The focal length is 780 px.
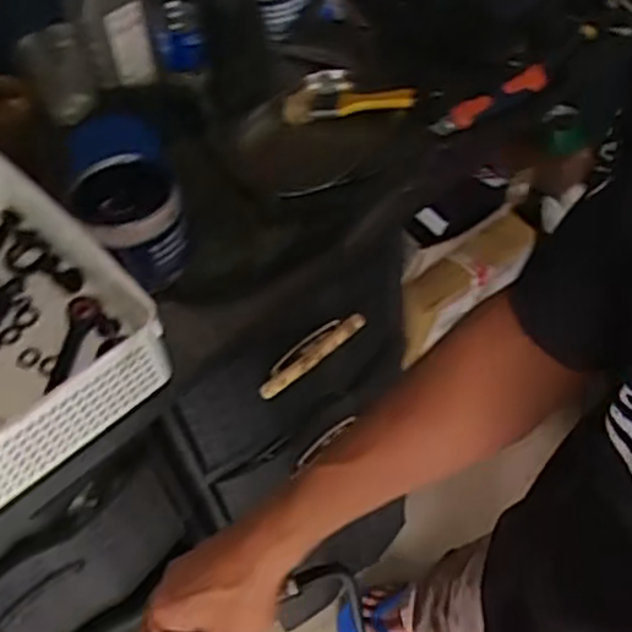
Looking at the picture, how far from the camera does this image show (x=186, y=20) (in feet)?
2.990

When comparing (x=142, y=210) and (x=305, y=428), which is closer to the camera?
(x=142, y=210)

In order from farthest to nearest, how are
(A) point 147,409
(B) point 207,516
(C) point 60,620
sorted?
1. (B) point 207,516
2. (C) point 60,620
3. (A) point 147,409

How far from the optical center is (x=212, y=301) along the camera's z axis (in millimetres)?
765

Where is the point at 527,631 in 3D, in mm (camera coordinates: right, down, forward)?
(120, 179, 442)

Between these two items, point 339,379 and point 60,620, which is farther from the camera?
point 339,379

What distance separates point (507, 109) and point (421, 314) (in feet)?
1.156

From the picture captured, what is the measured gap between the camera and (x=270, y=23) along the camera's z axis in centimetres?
98.3

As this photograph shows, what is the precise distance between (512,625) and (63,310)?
18.52 inches

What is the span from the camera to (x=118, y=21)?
870 mm

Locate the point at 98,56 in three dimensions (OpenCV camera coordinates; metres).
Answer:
(-0.243, -0.290, 0.878)

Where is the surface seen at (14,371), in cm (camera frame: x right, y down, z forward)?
(-26.7, 4.9, 69.9)

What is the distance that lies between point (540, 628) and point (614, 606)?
3.44 inches

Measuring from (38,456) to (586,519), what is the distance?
0.419 metres

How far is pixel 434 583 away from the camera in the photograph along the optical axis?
0.764m

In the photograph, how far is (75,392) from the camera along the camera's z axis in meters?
0.595

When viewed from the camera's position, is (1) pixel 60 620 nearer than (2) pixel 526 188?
Yes

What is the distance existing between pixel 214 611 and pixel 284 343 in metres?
0.371

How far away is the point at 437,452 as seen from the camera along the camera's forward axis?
1.639 feet

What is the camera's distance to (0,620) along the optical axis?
0.711 metres

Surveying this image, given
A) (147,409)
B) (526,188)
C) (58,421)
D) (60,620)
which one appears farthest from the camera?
(526,188)

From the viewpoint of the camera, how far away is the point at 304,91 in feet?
2.998

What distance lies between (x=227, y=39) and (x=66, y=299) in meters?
0.412
